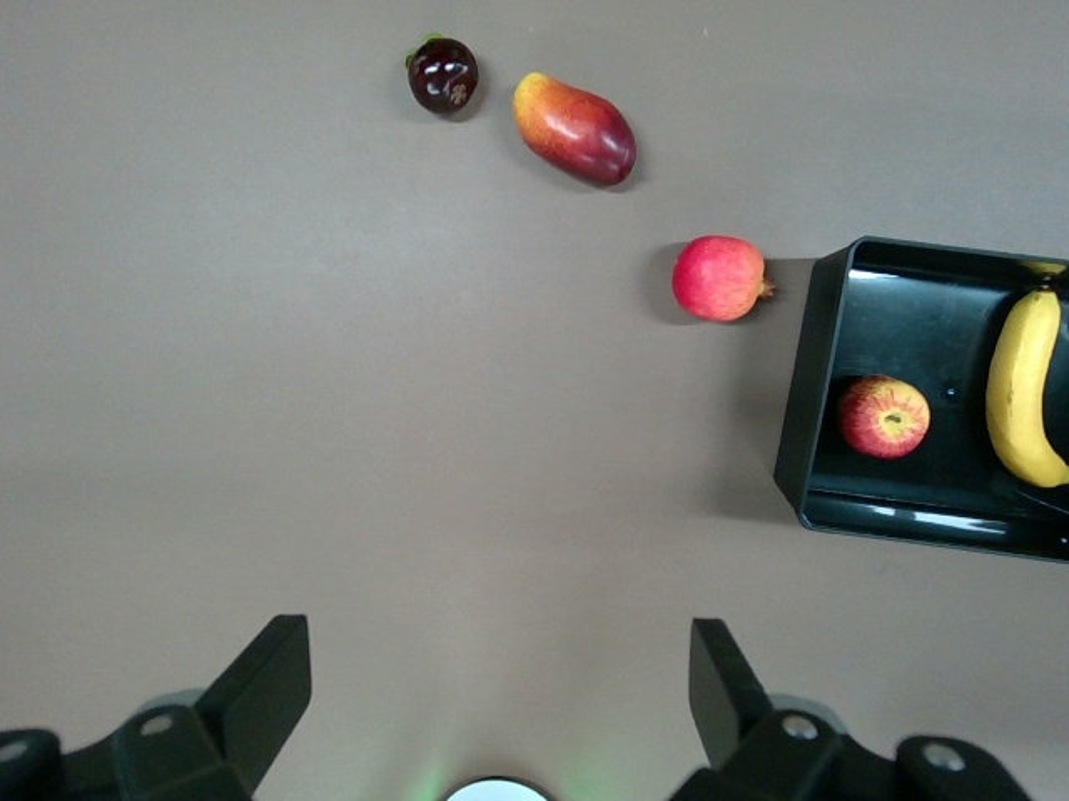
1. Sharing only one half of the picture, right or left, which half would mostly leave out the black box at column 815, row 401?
Left.
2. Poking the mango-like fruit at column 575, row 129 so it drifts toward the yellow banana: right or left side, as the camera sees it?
Left.
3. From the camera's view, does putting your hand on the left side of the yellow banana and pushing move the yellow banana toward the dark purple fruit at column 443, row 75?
No.
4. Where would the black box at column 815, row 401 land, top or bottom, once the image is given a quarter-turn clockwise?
Bottom.
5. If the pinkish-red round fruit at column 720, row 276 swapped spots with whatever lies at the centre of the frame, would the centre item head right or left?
Right.
